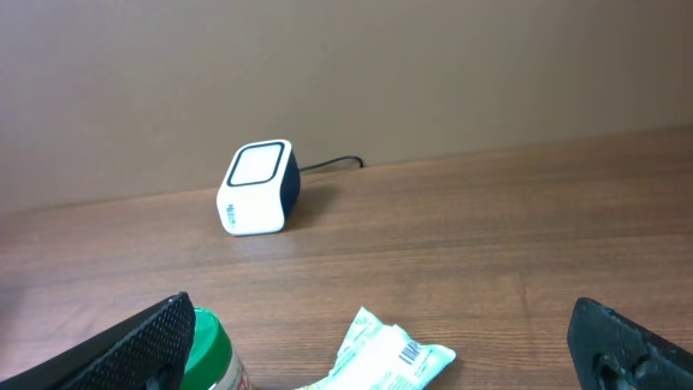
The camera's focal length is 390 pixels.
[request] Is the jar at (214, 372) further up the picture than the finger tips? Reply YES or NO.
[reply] NO
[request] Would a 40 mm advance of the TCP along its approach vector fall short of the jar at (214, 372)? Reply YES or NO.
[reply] YES
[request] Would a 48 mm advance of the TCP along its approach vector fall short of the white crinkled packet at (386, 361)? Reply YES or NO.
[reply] YES
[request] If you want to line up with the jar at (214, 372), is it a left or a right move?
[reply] Left
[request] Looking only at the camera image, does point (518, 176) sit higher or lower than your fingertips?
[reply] Higher
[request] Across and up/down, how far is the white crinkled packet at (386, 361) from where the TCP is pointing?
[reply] 3 mm right and 158 mm down
